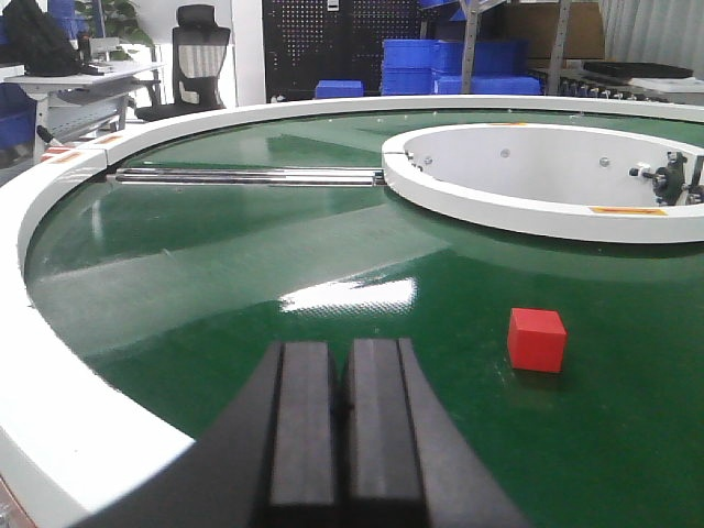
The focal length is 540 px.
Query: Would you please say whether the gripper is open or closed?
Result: Closed, or very nearly closed
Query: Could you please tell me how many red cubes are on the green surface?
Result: There is one red cube on the green surface.
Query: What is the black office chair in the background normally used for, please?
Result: Sitting on
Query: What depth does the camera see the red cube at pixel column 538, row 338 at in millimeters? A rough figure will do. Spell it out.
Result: Four hundred six millimetres
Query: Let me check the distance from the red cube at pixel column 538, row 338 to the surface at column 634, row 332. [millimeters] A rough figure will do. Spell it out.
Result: One hundred twenty millimetres
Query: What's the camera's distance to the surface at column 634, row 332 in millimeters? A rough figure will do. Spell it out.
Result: Four hundred sixty-six millimetres
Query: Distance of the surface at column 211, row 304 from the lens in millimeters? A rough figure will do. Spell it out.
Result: Five hundred thirteen millimetres
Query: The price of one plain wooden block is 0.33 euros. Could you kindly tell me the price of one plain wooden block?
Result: 0.33 euros
